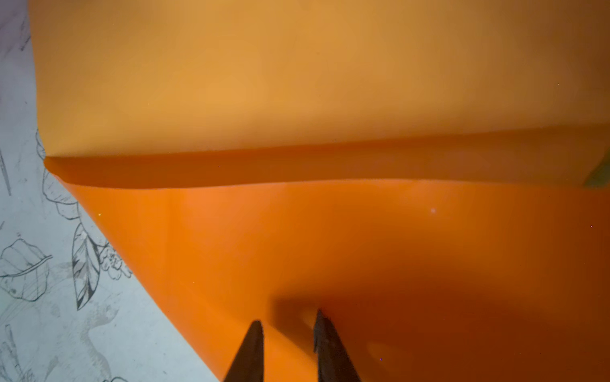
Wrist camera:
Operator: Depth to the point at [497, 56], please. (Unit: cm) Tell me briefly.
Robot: About 10.5 cm from the camera.
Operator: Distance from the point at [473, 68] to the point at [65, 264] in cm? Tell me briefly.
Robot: ~23.9 cm
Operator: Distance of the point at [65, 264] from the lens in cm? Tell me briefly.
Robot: Approximately 16.3 cm.
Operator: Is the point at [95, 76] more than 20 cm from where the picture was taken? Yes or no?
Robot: no
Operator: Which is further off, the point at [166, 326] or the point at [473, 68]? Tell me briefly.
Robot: The point at [166, 326] is farther.
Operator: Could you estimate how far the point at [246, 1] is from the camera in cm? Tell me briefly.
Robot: Around 11.7 cm.
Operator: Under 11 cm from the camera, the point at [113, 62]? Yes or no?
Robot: no
